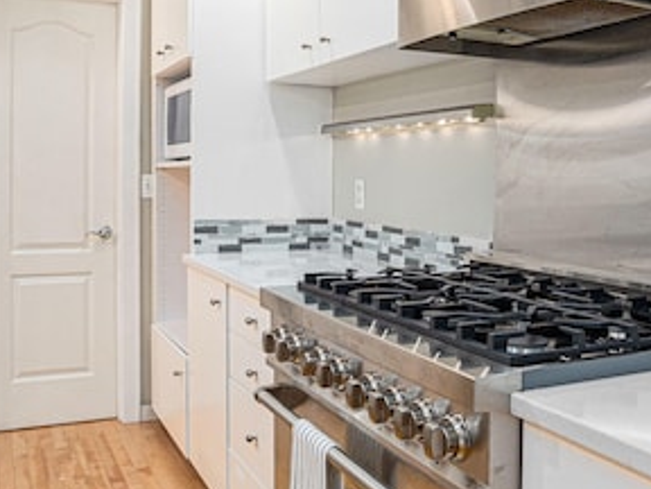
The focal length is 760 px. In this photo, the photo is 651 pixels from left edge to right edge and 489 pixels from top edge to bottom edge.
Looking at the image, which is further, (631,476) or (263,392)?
(263,392)

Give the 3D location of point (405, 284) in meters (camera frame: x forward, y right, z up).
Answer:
(1.98, 0.21, -0.10)

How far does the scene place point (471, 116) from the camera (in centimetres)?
224

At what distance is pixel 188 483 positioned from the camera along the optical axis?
10.3 ft

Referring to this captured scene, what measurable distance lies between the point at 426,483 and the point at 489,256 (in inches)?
39.2

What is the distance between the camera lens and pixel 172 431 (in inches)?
132

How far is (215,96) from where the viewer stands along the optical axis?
3056 millimetres

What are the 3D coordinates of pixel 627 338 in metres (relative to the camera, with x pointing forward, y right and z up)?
(1.34, 0.53, -0.16)

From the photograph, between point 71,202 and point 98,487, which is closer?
point 98,487

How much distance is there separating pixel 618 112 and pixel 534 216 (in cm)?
39

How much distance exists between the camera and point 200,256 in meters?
3.00

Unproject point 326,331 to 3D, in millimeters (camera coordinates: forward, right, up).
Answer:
(1760, 3, -195)

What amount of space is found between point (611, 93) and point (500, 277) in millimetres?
556

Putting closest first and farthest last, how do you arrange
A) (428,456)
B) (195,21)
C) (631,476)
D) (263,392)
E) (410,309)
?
(631,476) → (428,456) → (410,309) → (263,392) → (195,21)

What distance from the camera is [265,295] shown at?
213 cm

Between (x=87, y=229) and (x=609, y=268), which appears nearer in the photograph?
(x=609, y=268)

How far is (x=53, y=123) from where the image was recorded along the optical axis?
3774mm

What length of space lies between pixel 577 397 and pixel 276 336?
38.2 inches

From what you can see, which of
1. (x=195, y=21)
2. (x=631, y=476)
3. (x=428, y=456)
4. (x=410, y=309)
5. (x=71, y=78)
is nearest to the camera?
(x=631, y=476)

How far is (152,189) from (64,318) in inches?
30.9

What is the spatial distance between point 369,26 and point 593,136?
0.76 meters

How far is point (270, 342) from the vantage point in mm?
2047

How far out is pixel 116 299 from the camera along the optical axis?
391cm
